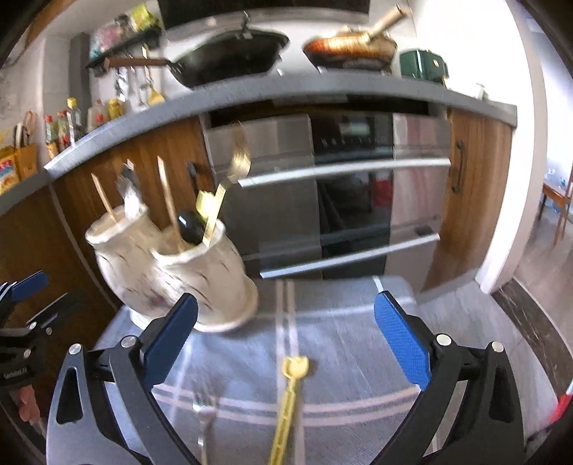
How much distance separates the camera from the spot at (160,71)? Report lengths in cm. 65.3 centimeters
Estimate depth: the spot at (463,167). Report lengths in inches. 17.9 inches
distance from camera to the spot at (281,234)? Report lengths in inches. 19.5 inches
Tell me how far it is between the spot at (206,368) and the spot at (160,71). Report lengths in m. 1.079 meters
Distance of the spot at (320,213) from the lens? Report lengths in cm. 48.0 centimeters
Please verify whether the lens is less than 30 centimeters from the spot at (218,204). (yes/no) yes
